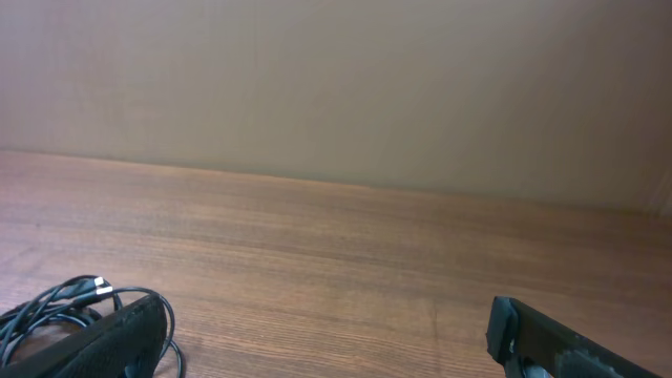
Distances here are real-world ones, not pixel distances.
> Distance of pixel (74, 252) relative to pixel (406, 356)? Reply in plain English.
From pixel (406, 356) to pixel (74, 252) it is 398 mm.
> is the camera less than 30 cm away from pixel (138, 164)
no
